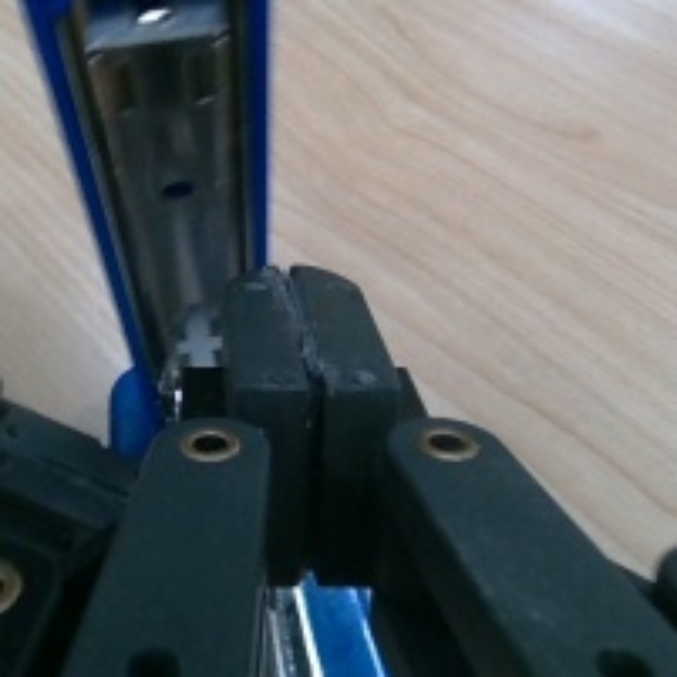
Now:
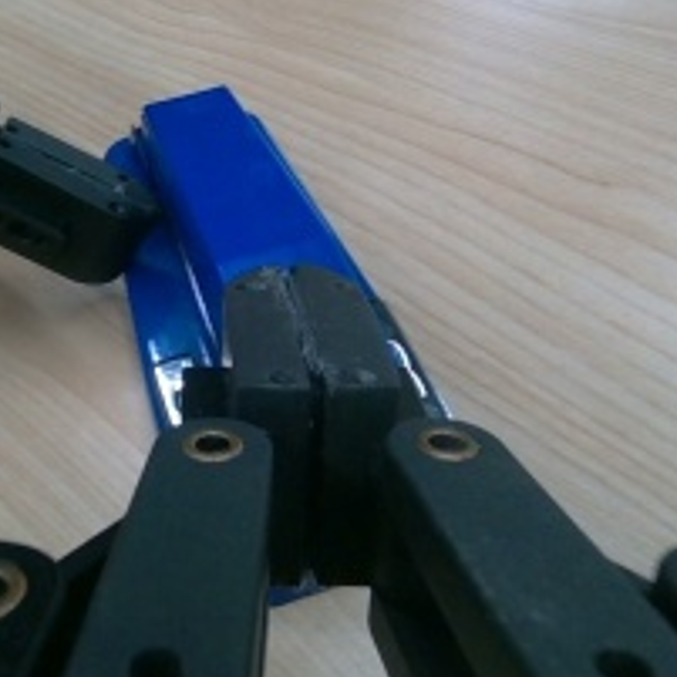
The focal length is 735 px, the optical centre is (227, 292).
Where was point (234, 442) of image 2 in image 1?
on the gripper
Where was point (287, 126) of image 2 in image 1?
hidden
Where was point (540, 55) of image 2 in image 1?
[639, 300]
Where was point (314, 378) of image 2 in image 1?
on the gripper
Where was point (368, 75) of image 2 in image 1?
[433, 295]
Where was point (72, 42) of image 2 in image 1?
hidden
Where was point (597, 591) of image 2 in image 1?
on the gripper
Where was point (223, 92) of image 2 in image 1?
hidden
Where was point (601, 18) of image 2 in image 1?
out of view
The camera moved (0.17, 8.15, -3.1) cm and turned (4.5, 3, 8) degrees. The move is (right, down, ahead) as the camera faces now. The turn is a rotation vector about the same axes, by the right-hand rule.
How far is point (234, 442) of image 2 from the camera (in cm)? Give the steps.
In image 1: it moves with the camera, so can't triangulate
Estimated depth: about 7.3 cm
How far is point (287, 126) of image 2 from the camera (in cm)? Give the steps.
In image 1: hidden, so can't triangulate
Estimated depth: about 22.8 cm
